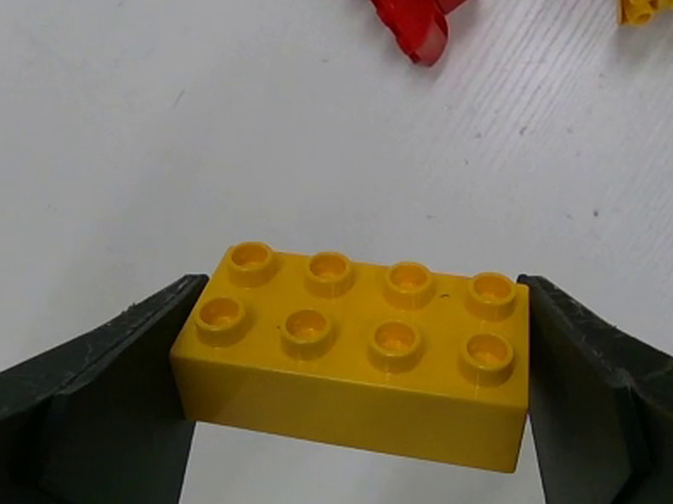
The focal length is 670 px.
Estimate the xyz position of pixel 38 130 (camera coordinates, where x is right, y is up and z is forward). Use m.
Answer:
(-0.166, 0.069, 0.382)

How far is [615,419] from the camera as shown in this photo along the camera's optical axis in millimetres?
82

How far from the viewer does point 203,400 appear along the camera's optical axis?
127mm

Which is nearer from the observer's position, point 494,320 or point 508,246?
point 494,320

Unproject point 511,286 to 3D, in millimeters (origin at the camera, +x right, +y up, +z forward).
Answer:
(33, -7, 124)

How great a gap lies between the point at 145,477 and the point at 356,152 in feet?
0.740

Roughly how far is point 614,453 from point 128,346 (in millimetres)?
72

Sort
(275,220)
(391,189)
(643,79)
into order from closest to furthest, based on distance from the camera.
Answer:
(643,79) < (391,189) < (275,220)

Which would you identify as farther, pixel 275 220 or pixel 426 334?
pixel 275 220

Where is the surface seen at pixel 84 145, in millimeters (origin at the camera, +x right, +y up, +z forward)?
(-137, 58, 372)

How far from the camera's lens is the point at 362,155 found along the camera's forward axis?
31.8cm

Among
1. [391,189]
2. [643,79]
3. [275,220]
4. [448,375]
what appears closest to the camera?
[448,375]

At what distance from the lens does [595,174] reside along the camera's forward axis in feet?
0.927

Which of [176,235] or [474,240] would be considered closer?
[474,240]

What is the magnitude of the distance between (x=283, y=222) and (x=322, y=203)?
0.022 meters

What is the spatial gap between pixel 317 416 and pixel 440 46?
0.222m

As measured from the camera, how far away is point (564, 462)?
0.357ft

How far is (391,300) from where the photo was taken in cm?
12.6

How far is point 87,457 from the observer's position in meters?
0.094

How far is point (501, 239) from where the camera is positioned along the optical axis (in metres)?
0.297

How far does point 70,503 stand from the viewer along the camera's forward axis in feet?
0.293

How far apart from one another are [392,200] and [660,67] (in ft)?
0.431

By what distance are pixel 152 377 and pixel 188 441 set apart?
0.089 feet
